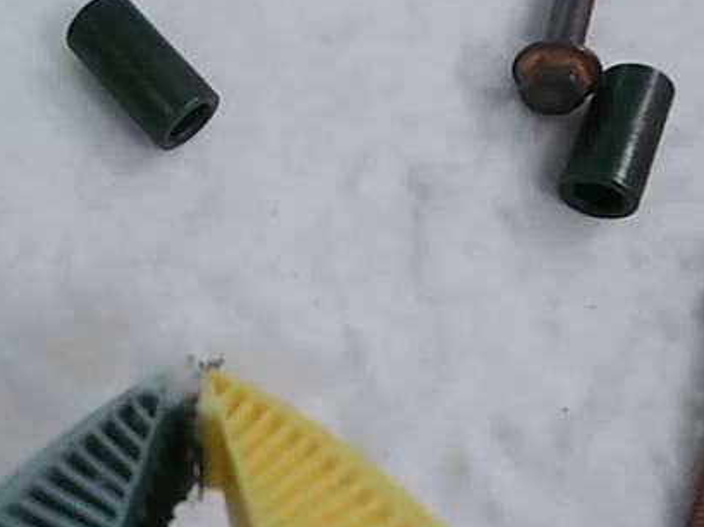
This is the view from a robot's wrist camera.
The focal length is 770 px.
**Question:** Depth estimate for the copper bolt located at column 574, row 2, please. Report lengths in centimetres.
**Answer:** 19.9 centimetres

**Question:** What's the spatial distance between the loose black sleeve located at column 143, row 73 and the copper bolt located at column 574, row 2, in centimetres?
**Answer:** 11.2 centimetres

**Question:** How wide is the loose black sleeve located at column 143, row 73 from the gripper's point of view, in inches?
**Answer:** 0.7 inches

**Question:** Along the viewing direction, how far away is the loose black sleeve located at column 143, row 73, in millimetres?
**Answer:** 175 millimetres

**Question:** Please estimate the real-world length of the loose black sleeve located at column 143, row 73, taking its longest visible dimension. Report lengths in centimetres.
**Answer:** 3.8 centimetres

